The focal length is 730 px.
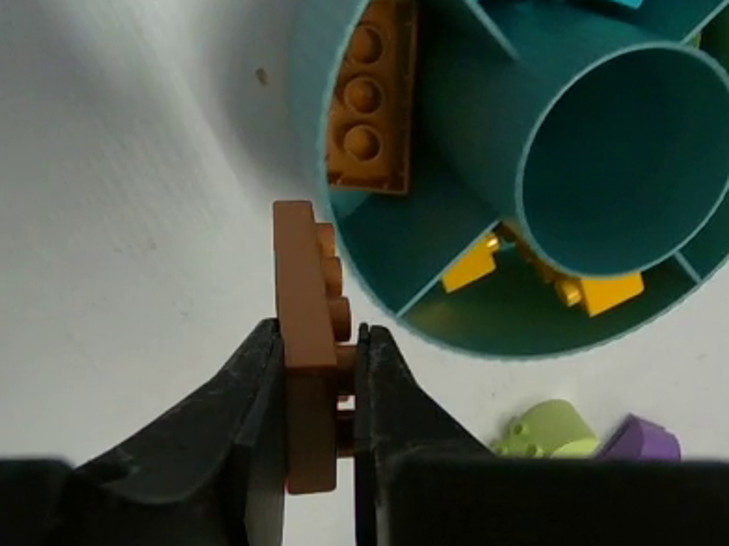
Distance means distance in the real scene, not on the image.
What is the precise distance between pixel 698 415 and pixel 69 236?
34.5 centimetres

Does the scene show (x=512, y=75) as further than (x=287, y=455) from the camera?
Yes

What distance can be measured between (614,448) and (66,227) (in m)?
0.302

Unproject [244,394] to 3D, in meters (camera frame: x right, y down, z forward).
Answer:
(-0.017, 0.017, 0.102)

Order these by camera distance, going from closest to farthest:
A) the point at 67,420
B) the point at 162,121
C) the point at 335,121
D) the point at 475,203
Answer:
1. the point at 475,203
2. the point at 335,121
3. the point at 162,121
4. the point at 67,420

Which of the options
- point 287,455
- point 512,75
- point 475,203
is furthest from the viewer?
point 475,203

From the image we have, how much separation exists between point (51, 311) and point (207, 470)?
0.797 ft

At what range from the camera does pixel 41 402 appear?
30.9 centimetres

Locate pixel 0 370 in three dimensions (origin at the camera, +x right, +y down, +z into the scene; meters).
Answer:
(-0.150, 0.040, 0.298)

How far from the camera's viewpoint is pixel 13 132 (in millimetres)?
255

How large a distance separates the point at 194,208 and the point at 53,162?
2.13 inches

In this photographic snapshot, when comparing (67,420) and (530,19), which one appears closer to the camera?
(530,19)

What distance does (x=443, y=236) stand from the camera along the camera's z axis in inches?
8.62

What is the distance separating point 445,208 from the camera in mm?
226

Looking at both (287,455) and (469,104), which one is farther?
(469,104)

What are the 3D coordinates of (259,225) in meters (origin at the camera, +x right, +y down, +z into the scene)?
(-0.043, -0.019, 0.295)

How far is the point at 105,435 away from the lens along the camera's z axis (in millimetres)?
326

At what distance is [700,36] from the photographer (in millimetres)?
243

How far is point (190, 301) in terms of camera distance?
30.3 centimetres

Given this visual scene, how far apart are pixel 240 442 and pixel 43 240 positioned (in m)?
0.222

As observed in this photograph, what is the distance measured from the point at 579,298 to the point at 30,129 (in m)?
0.198

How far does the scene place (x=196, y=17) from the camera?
251 millimetres

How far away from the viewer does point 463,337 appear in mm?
234
